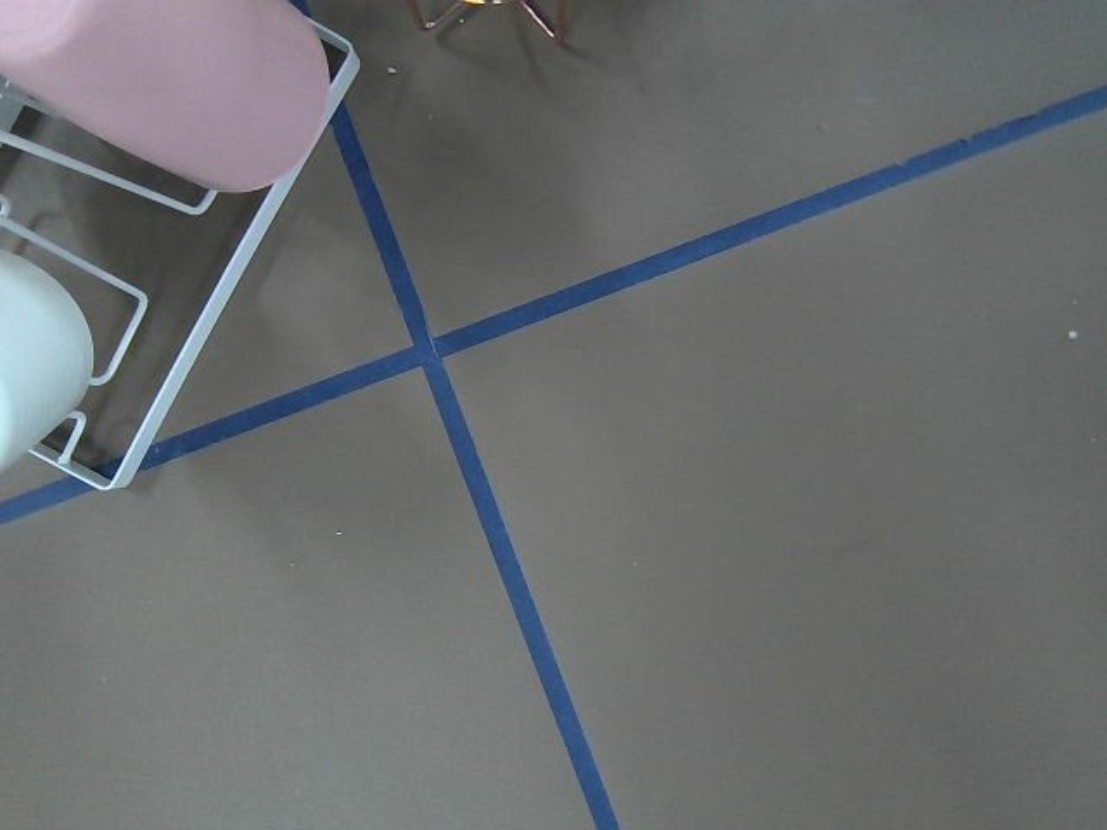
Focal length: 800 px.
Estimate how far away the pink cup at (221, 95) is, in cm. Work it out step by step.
True size ~ 9.8 cm
Edges: (35, 95), (326, 95)
Apparent size = 326 - 35 = 291 px
Distance = focal length * true size / apparent size = 800 * 9.8 / 291 = 26.9 cm
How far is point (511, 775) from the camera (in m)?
0.373
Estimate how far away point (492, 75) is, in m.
0.371
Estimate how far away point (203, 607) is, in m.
0.373
